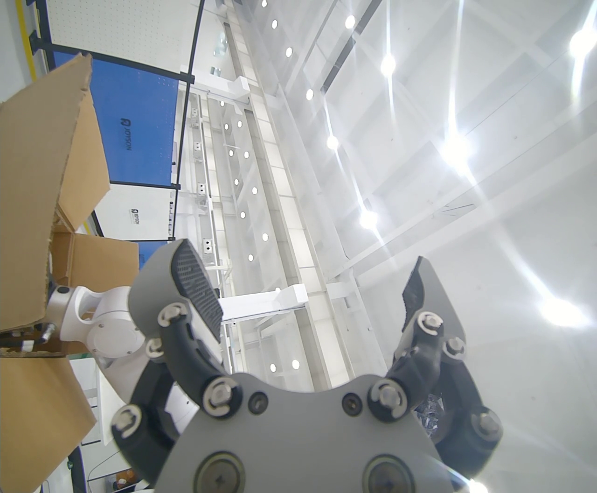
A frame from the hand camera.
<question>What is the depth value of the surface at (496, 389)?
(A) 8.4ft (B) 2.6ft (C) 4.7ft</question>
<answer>(A)</answer>
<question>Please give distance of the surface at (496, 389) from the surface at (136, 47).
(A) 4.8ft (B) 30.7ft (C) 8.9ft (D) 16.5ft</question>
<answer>(D)</answer>
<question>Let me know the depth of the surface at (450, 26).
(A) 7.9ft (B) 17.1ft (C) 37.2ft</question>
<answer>(A)</answer>
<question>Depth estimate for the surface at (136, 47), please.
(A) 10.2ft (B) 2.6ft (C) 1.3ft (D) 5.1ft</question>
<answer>(D)</answer>
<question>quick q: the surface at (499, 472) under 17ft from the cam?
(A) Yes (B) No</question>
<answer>(A)</answer>
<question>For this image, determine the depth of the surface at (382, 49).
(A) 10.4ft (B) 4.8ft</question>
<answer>(A)</answer>
